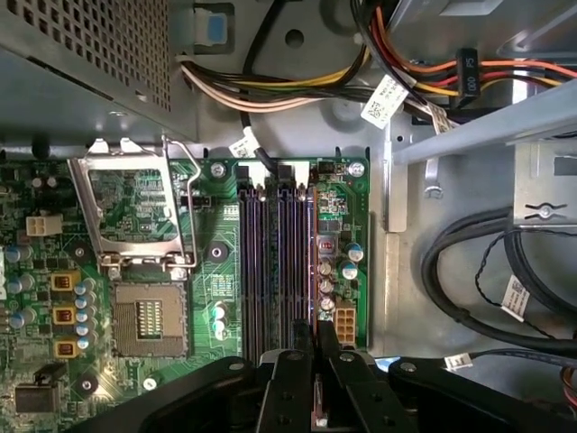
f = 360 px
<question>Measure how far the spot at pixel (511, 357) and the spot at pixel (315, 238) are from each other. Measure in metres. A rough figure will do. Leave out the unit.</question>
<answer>0.14</answer>
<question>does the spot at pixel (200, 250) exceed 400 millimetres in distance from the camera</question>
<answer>no</answer>
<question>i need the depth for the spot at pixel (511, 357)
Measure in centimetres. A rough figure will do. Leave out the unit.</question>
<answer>20</answer>
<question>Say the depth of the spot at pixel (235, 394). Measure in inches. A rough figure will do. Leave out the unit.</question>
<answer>4</answer>
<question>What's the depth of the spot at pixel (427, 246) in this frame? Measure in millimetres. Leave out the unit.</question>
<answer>203</answer>
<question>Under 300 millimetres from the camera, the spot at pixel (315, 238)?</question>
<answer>yes</answer>
